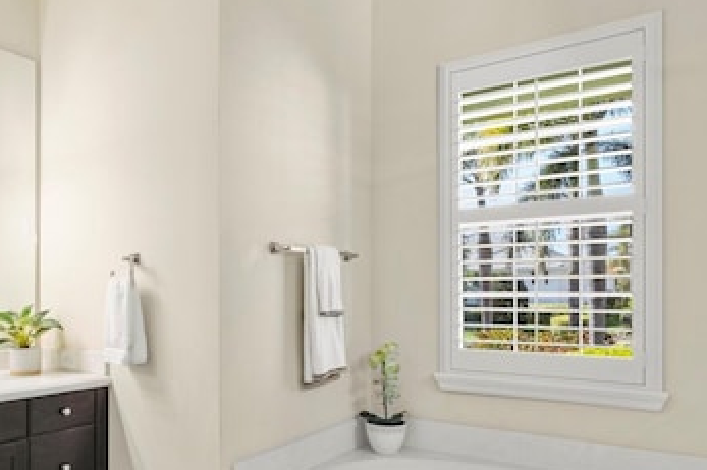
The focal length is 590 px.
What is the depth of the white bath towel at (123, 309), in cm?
217.8
